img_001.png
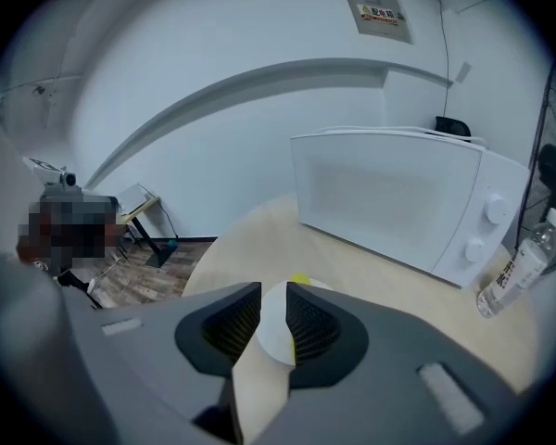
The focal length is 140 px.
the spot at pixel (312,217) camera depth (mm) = 379
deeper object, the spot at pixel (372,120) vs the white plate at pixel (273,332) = spot at pixel (372,120)
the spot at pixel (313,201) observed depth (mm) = 348
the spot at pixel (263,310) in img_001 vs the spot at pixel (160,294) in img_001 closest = spot at pixel (263,310) in img_001
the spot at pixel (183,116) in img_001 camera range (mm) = 896
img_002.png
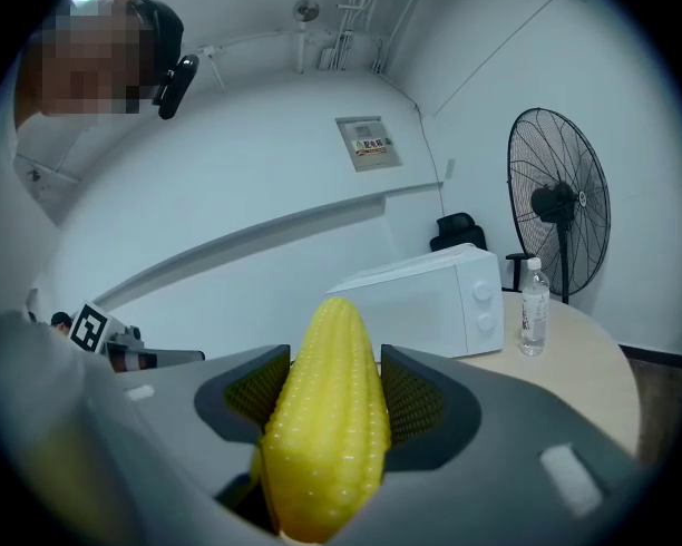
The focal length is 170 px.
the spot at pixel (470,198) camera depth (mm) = 1151
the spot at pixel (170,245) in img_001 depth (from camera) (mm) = 1706
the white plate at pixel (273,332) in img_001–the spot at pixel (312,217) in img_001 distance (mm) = 285
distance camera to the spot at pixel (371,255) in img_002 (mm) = 1363
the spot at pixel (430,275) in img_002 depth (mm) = 356
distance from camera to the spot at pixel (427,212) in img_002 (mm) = 1329
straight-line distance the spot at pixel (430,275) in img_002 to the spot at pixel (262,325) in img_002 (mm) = 1248
